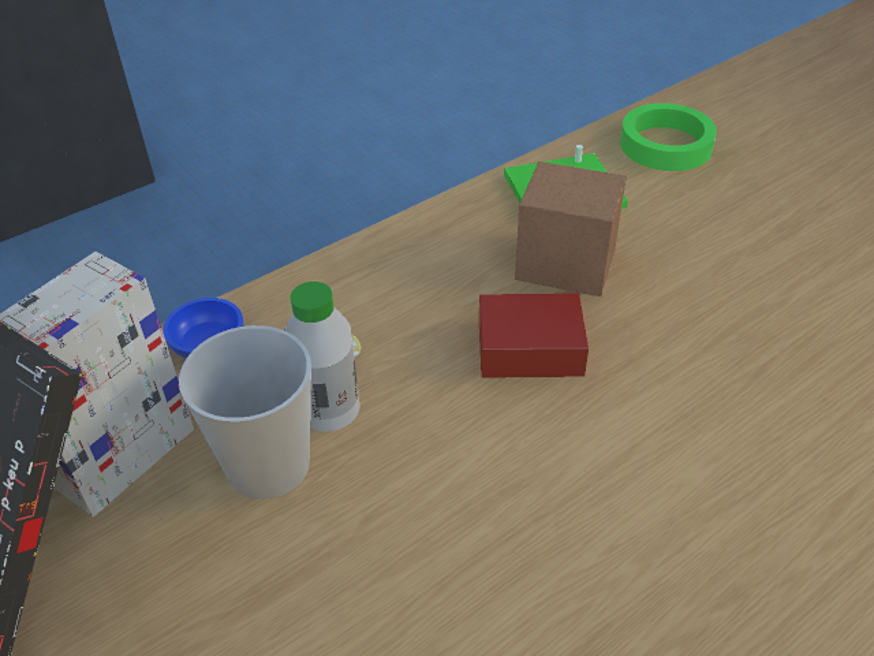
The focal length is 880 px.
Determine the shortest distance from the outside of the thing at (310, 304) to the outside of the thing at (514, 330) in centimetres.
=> 10.3 centimeters
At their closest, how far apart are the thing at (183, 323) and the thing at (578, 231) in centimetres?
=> 25.0 centimeters
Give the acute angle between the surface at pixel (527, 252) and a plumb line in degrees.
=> 0°
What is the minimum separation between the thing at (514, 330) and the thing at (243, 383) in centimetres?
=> 15.1 centimeters
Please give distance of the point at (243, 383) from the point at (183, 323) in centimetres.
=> 15.2 centimeters
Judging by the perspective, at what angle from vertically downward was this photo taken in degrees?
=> 46°
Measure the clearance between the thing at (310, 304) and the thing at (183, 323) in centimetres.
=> 7.9 centimeters
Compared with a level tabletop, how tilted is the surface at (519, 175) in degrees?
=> 1°
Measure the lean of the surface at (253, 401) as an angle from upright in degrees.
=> 8°
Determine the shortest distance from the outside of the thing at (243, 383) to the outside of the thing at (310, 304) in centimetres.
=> 0.3 centimeters
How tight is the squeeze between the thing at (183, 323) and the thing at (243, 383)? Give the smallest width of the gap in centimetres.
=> 8.6 centimeters
